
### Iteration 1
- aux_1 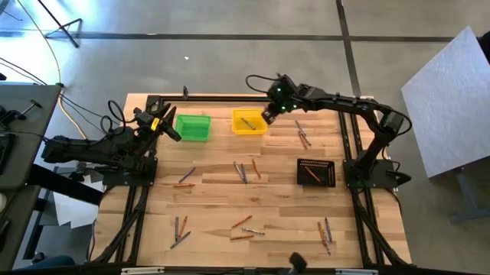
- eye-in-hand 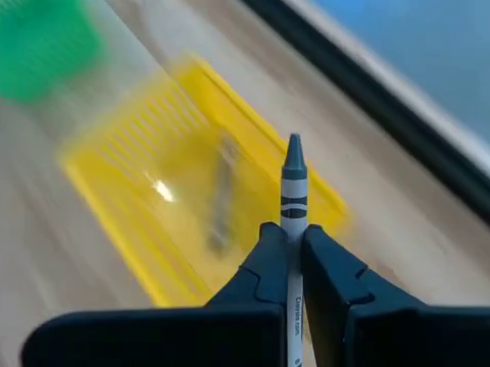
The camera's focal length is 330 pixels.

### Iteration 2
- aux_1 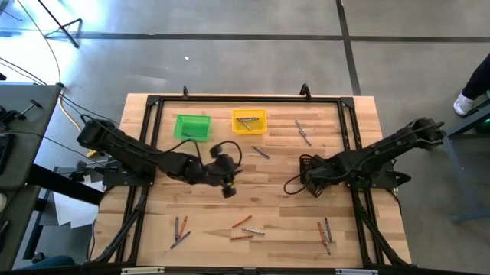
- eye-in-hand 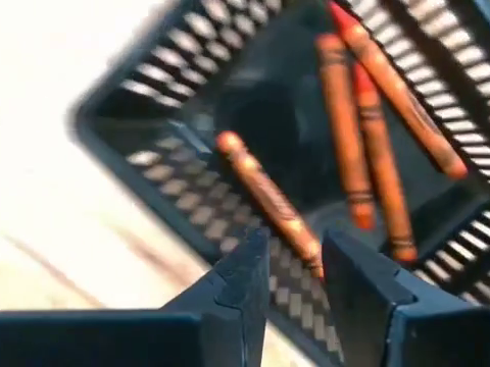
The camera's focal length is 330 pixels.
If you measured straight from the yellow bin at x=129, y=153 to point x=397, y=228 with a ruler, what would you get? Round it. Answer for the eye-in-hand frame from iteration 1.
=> roughly 20 cm
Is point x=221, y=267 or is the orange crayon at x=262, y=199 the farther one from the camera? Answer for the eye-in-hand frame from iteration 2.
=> the orange crayon at x=262, y=199
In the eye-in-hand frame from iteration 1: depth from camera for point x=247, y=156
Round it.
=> roughly 25 cm
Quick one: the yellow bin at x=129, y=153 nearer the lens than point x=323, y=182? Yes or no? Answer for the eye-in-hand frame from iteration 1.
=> no
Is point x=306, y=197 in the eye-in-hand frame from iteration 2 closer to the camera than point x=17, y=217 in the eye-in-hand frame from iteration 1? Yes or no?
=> yes
